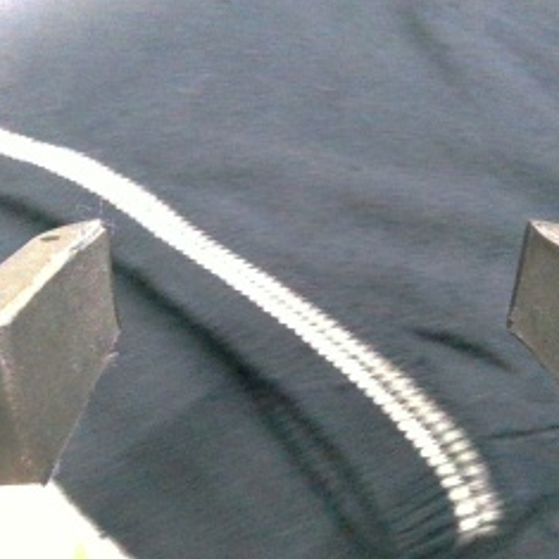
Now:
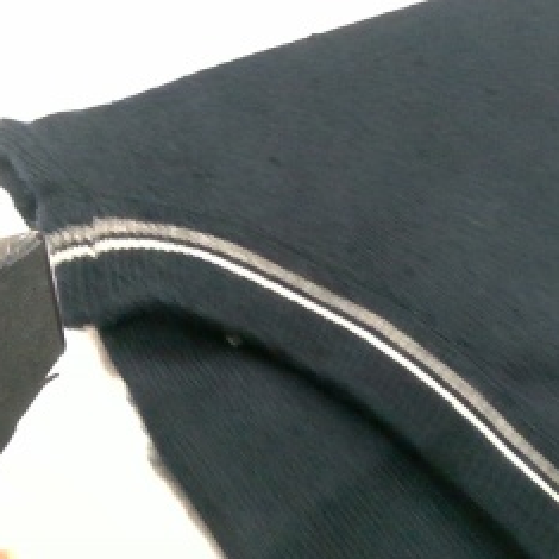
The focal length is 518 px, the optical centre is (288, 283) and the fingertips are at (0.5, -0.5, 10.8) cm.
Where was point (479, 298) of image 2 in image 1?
[169, 135]
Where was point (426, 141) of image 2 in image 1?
[154, 36]
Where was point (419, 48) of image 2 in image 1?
out of view
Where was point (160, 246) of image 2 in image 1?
out of view
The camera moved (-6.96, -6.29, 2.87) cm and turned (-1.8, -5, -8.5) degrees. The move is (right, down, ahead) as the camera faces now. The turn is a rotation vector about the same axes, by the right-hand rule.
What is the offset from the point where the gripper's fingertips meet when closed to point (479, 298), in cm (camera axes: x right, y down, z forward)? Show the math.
Match in image 1: (169, 135)
Lens distortion: small
Without the rotation = (169, 135) rotated by (1.8, 5, 8.5) degrees = (239, 107)
Shift in x = 239 − 479 = -240 px
Pixels from centre = 239 − 288 = -49 px
Depth = (focal length × move right − pixels from centre × move ahead) / shift = (518 × (-6.96) − (-49) × 2.87) / (-240) = (-3605.28 − (-140.63)) / (-240) = -3464.65 / (-240) = 14.4 cm
Right of the camera = (x − centre x) × depth / focal length = (479 − 288) × 14.4 / 518 = 5.3 cm
Down from the camera = (y − centre y) × depth / focal length = (298 − 283) × 14.4 / 518 = 0.4 cm
Offset = (right, down, depth) − fingertips = (5.3, 0.4, 14.4) − (0.5, -0.5, 10.8) = (4.8, 0.9, 3.6) cm
Between the fingers? no
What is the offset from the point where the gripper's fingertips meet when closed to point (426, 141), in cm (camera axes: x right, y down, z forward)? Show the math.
Match in image 1: (154, 36)
Lens distortion: small
Without the rotation = (154, 36) rotated by (1.8, 5, 8.5) degrees = (238, 6)
Shift in x = 238 − 426 = -188 px
Pixels from centre = 238 − 288 = -50 px
Depth = (focal length × move right − pixels from centre × move ahead) / shift = (518 × (-6.96) − (-50) × 2.87) / (-188) = (-3605.28 − (-143.5)) / (-188) = -3461.78 / (-188) = 18.4 cm
Right of the camera = (x − centre x) × depth / focal length = (426 − 288) × 18.4 / 518 = 4.9 cm
Down from the camera = (y − centre y) × depth / focal length = (141 − 283) × 18.4 / 518 = -5.0 cm
Offset = (right, down, depth) − fingertips = (4.9, -5.0, 18.4) − (0.5, -0.5, 10.8) = (4.4, -4.5, 7.6) cm
Between the fingers? no
